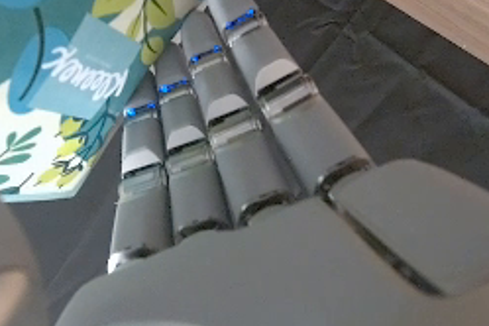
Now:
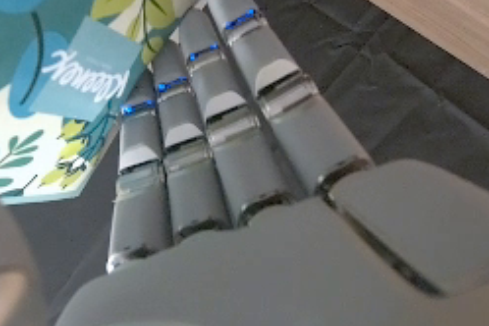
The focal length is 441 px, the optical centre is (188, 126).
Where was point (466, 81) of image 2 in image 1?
[448, 56]
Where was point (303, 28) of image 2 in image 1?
[285, 9]
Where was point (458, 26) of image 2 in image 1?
[435, 0]
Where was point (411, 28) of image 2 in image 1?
[392, 5]
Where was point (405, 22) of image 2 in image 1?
out of view
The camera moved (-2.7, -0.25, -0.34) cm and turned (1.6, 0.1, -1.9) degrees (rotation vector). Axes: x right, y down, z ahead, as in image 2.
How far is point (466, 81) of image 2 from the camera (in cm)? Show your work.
Same point in image 1: (448, 56)
Lens distortion: small, but non-square pixels can throw off triangulation
Estimated depth: about 60.0 cm
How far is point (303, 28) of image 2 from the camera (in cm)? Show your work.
Same point in image 1: (285, 9)
Lens distortion: small, but non-square pixels can throw off triangulation
Estimated depth: about 71.3 cm
